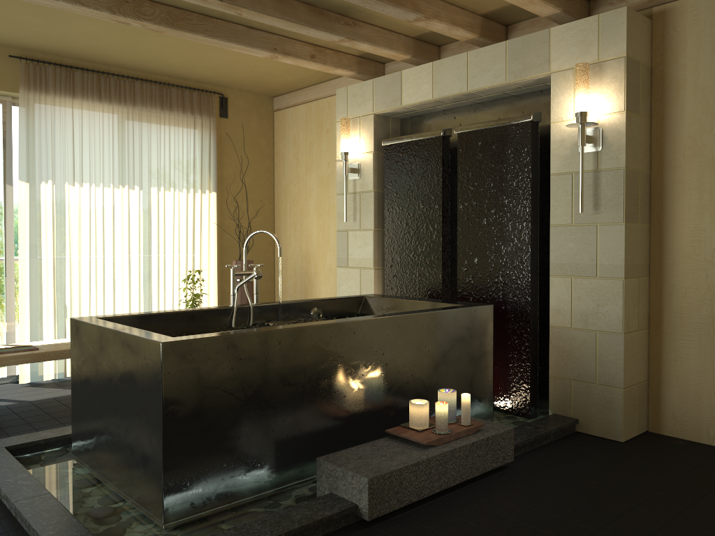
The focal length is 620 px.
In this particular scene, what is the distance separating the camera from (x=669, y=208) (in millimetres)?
3572

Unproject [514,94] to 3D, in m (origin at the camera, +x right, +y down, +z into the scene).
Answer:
(1.09, -1.13, 4.28)

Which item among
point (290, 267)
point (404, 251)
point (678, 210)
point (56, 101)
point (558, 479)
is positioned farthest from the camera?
point (290, 267)

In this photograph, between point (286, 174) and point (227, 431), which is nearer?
point (227, 431)

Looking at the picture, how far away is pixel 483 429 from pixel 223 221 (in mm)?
3822

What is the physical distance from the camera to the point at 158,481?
7.89 ft

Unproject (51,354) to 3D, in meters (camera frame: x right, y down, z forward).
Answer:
(-2.07, 0.65, 4.19)

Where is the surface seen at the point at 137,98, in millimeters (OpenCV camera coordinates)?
(-1951, -1422, 5484)

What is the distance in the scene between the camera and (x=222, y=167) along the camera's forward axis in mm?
6105

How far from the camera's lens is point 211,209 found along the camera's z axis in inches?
236

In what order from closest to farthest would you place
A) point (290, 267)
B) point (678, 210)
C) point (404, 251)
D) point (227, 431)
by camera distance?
point (227, 431) < point (678, 210) < point (404, 251) < point (290, 267)

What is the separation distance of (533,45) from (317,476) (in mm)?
2848

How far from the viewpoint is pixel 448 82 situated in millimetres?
4344

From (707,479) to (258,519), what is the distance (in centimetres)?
213

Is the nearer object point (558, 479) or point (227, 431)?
point (227, 431)

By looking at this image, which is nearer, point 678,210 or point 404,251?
point 678,210

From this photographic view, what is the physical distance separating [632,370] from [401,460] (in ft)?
5.45

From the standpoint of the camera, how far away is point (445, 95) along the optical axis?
4.37 meters

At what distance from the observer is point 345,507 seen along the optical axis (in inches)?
96.4

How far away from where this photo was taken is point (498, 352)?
410 cm

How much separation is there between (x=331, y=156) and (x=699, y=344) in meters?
3.50

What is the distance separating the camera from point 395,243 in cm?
478

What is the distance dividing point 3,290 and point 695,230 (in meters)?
5.00
